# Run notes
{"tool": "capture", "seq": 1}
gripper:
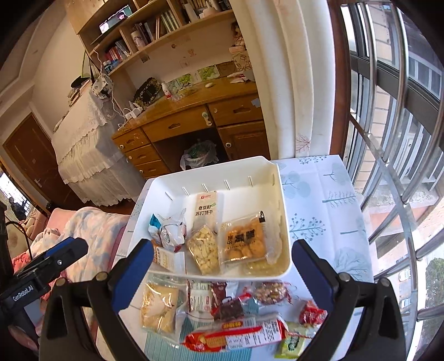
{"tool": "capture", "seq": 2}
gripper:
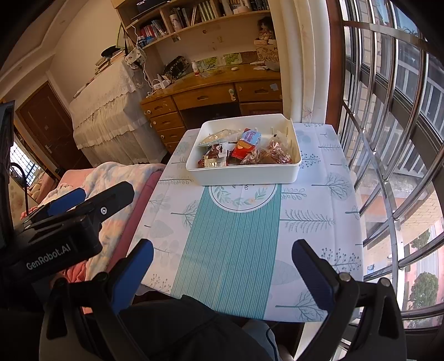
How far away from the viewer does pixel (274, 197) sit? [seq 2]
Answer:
43.6 cm.
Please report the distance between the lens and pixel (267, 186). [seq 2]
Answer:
46.2 cm.
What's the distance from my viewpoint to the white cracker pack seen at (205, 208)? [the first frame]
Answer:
40.0 cm.
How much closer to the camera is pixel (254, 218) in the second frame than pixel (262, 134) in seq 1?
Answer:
45.0 cm.
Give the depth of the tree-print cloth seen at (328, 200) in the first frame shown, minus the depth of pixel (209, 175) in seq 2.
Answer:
-14.4 cm.
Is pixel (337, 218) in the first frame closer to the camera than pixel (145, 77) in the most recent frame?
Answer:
Yes.
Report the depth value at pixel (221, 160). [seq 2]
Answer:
46.5 cm.
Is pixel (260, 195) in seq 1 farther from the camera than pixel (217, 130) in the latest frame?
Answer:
No.
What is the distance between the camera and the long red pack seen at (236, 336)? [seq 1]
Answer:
17.6 cm.
